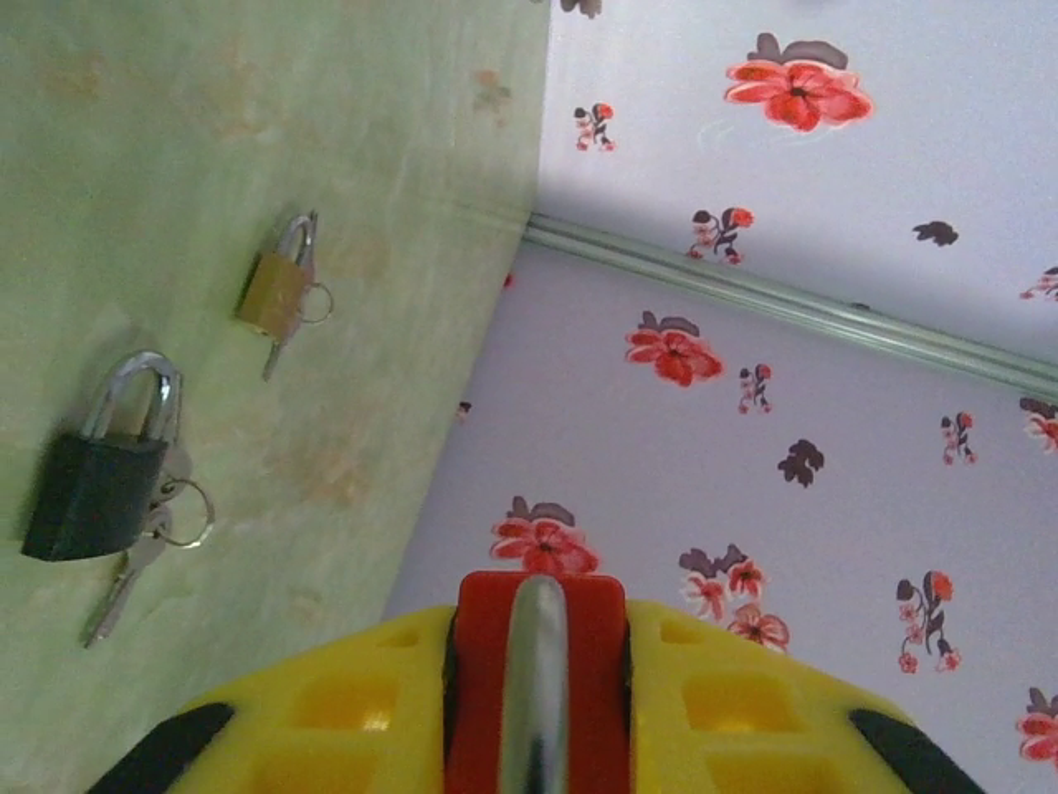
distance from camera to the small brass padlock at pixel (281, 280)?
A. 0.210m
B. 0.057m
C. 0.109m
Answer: A. 0.210m
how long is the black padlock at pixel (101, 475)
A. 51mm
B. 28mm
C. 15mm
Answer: A. 51mm
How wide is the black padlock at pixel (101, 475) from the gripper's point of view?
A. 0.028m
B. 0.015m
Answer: A. 0.028m
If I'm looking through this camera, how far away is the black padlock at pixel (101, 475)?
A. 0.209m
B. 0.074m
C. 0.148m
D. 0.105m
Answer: C. 0.148m
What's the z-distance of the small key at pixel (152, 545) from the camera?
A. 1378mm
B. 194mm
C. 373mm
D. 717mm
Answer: B. 194mm
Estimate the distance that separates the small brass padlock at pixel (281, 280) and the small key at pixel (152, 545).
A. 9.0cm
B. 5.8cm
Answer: A. 9.0cm
